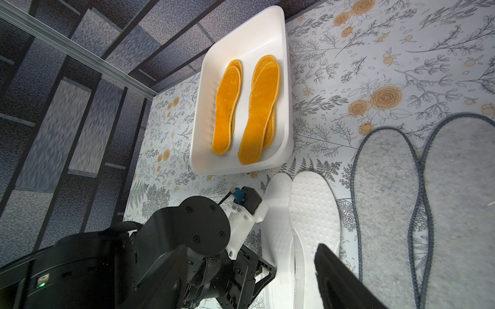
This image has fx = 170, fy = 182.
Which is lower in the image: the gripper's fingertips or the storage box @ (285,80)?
the gripper's fingertips
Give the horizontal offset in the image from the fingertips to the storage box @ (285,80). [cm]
right: 6.1 centimetres
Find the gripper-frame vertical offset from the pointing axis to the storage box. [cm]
up: 6.3 centimetres
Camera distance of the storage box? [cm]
around 31.0 centimetres
